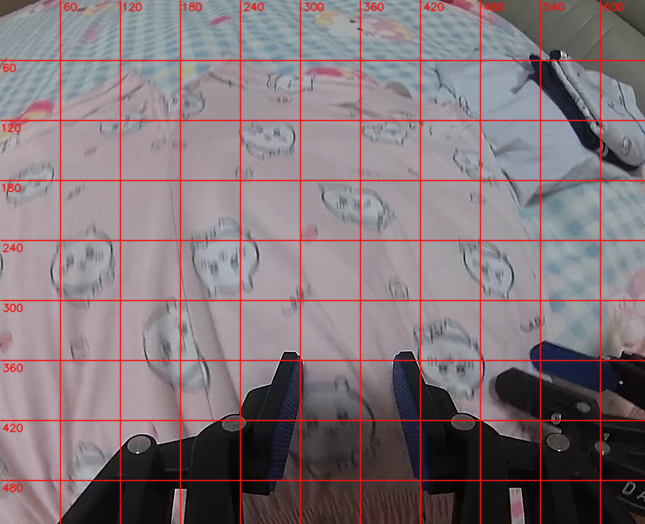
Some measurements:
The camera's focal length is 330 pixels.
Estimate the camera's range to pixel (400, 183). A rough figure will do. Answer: about 23 cm
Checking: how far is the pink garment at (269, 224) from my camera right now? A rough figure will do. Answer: about 19 cm
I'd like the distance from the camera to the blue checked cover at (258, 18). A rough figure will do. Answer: about 38 cm
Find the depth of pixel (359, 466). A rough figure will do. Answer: about 12 cm
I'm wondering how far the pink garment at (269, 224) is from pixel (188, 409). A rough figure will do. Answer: about 11 cm
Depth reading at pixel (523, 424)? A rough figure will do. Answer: about 14 cm
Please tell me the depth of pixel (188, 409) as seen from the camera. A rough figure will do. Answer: about 12 cm
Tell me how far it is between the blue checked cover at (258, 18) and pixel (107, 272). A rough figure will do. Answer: about 44 cm
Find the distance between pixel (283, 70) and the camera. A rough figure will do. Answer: about 30 cm
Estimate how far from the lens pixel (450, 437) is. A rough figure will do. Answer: about 7 cm
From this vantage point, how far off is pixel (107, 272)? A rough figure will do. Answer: about 15 cm
